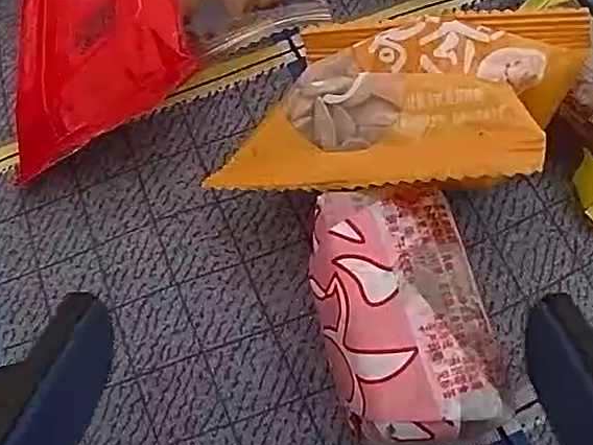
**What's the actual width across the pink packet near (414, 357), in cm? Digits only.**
2.9

